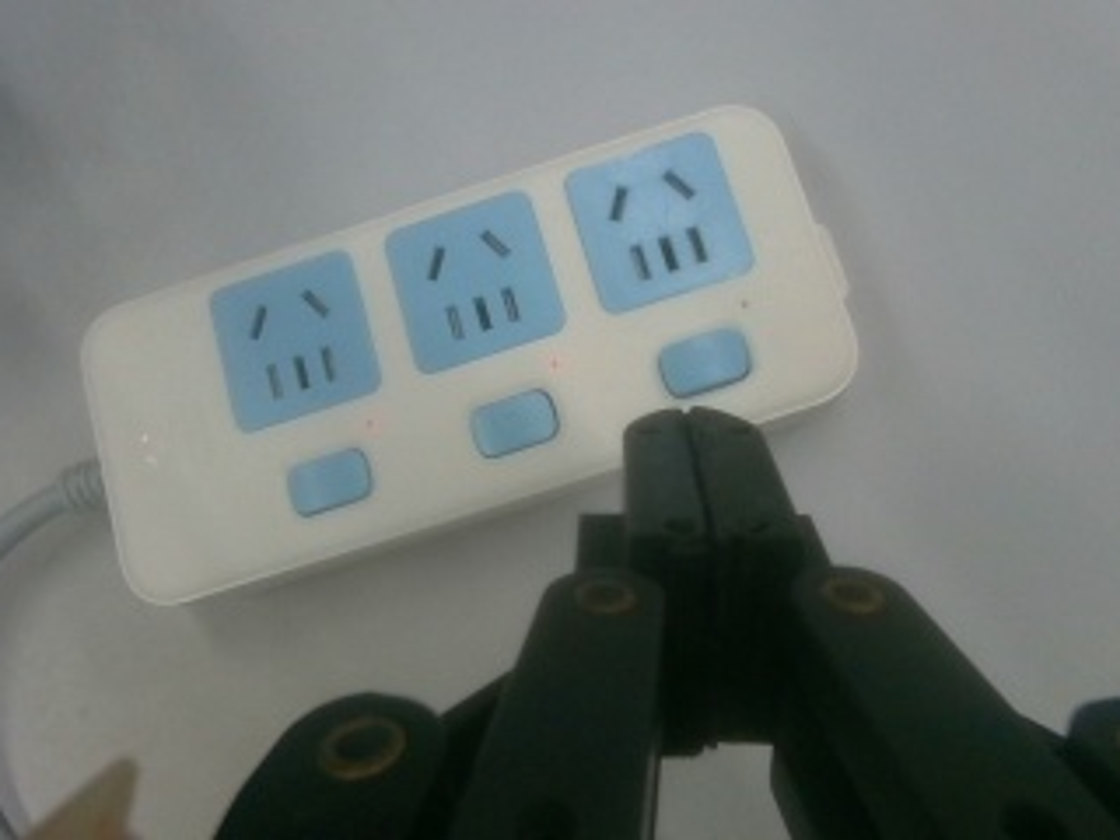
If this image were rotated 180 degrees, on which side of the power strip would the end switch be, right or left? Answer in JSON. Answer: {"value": "left"}
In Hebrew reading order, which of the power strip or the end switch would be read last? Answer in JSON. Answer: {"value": "the power strip"}
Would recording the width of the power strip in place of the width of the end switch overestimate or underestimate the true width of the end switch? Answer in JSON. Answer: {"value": "overestimate"}
